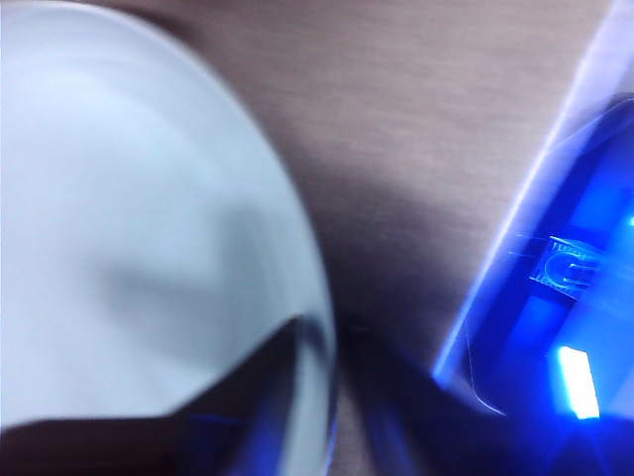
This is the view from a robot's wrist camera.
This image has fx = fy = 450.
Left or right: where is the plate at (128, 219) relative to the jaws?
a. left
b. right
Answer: a
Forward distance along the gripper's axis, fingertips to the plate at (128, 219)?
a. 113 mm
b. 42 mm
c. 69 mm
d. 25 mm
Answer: d
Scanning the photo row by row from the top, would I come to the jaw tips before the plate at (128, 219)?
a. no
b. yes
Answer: a
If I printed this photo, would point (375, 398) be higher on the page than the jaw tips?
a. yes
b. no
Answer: b
